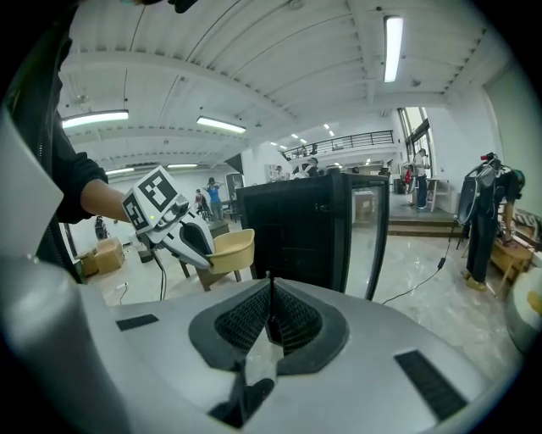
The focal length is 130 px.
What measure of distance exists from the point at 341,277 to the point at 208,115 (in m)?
3.447

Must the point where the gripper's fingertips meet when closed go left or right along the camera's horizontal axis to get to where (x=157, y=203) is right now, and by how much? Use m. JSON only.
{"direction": "left", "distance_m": 0.160}

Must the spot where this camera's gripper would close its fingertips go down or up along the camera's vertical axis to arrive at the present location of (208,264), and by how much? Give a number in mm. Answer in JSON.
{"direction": "down", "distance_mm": 39}

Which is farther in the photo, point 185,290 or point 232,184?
point 232,184

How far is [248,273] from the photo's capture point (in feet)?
5.404

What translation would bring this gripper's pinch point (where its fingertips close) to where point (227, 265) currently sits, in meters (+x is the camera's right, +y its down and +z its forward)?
(-0.080, 0.044, 0.126)

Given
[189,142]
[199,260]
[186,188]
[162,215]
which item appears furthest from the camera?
[186,188]

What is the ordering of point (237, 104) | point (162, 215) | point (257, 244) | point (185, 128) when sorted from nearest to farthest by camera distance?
point (162, 215) → point (257, 244) → point (237, 104) → point (185, 128)

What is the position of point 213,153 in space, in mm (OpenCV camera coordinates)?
(-2328, -2509, 4586)

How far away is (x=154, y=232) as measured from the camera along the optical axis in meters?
0.162

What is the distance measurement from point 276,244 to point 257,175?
404.5 centimetres

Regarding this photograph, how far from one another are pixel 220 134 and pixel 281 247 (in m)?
3.958

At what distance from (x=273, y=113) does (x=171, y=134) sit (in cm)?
247.0

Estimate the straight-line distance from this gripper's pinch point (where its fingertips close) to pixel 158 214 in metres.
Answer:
0.174

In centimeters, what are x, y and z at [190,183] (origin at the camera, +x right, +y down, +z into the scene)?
(-343.7, -135.0, 477.8)

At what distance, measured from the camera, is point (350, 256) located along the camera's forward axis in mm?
329

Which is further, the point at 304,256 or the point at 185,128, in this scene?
the point at 185,128

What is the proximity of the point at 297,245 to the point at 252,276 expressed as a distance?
0.265 m

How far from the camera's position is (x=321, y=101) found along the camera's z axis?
2.198m

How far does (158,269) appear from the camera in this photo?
71.77 inches

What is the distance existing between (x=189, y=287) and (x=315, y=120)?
4385mm

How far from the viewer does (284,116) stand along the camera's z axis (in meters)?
2.585

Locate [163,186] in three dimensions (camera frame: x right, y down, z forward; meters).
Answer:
(-0.171, -0.045, 0.163)

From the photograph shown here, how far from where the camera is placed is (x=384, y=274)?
114.3 centimetres

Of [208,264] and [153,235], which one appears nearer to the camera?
[153,235]

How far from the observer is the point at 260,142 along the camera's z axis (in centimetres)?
391.3

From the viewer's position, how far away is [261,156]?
13.927 feet
